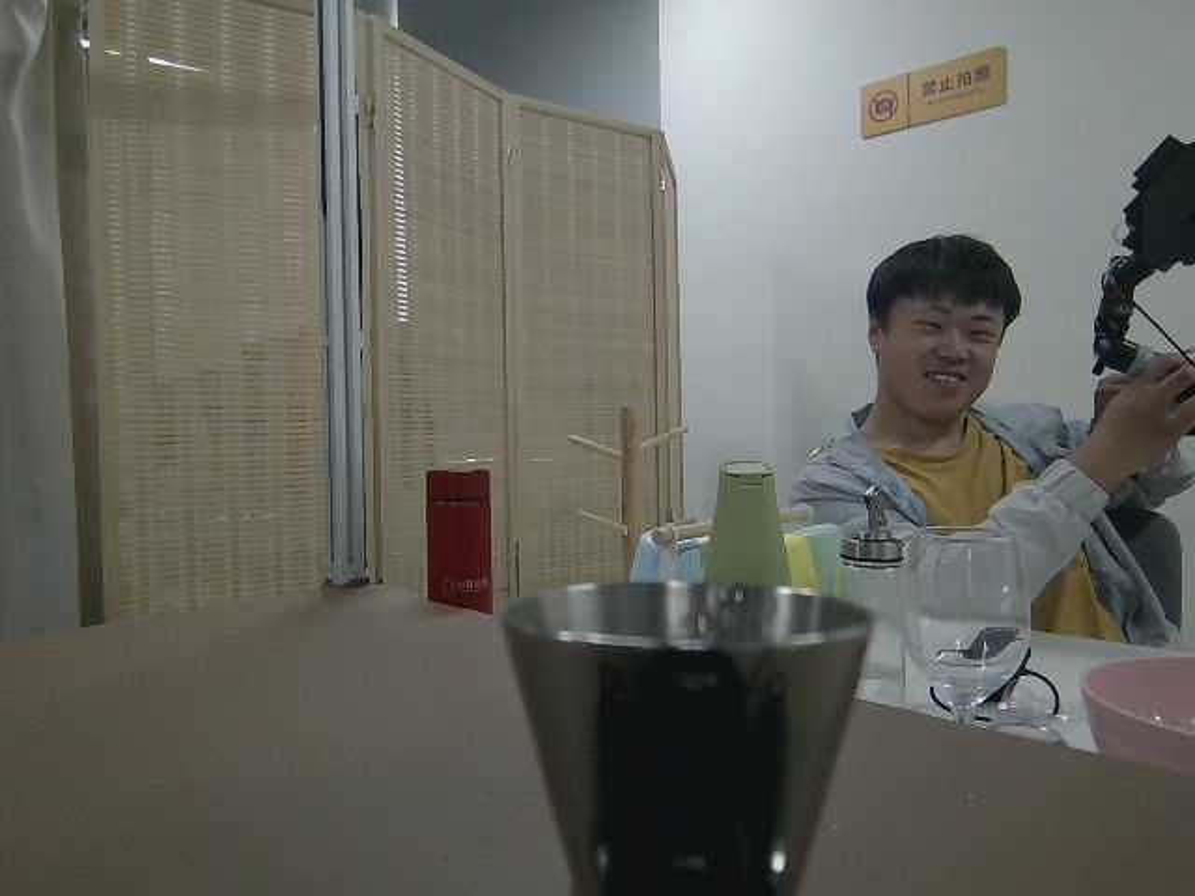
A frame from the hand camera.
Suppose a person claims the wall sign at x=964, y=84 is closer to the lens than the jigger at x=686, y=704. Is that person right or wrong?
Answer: wrong
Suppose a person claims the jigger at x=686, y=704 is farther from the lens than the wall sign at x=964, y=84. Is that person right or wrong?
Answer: wrong
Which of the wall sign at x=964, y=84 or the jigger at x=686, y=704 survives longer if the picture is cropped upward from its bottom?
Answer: the wall sign
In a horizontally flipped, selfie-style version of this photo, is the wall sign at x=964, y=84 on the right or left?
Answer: left
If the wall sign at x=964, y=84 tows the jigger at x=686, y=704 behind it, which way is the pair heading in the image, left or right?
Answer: right
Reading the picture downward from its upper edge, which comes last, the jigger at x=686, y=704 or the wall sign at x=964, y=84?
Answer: the jigger
